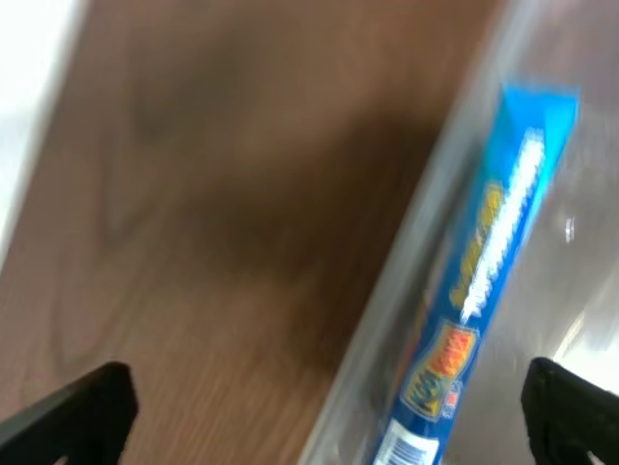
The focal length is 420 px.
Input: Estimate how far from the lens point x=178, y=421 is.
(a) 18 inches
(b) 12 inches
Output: b
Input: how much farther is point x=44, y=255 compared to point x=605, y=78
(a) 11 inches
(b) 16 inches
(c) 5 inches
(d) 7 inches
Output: c
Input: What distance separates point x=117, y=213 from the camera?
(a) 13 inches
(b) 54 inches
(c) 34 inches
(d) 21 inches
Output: a
